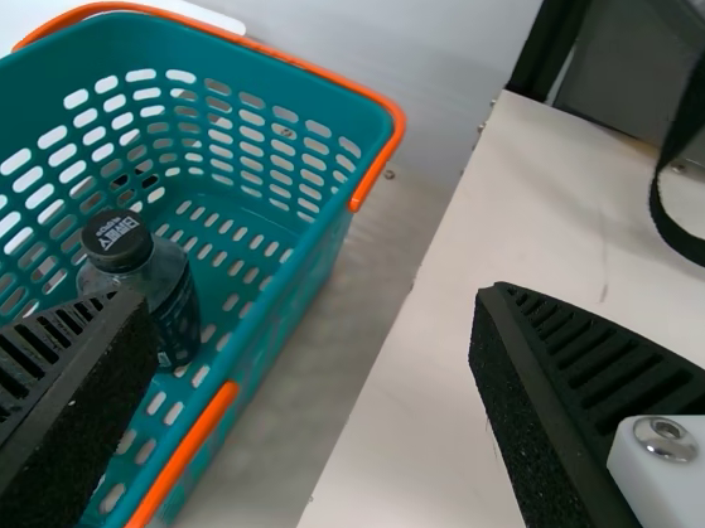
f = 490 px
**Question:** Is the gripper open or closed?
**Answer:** The gripper is open.

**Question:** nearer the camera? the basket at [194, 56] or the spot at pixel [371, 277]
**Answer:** The basket at [194, 56].

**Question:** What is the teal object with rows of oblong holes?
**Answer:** A plastic basket

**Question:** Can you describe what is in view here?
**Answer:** A teal plastic basket with orange handles sits on the left, with a dark-capped bottle inside it. To the right is a pale flat surface with a black strap near its upper edge. Two black, ridged gripper fingers reach in from the lower left and lower right.

